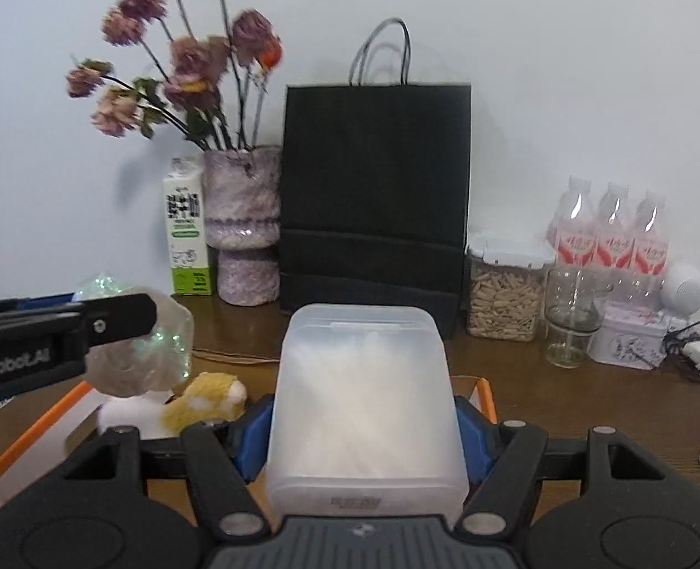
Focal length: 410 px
- How far does the surface at (628, 456) lie from the point of view of this shot? Report lengths in centimetres.
- roughly 7.0 centimeters
- Determine the distance from the surface at (460, 331) to the surface at (628, 456). Report lengths in centimetres.
- roughly 49.9 centimeters
- How far apart, point to point, are the surface at (43, 96) and the surface at (324, 271)? Report lengths in centimetres.
- roughly 94.3 centimeters
- What depth would a depth sensor at the camera report for the surface at (43, 96)? Report lengths in centimetres.
- roughly 78.5 centimeters
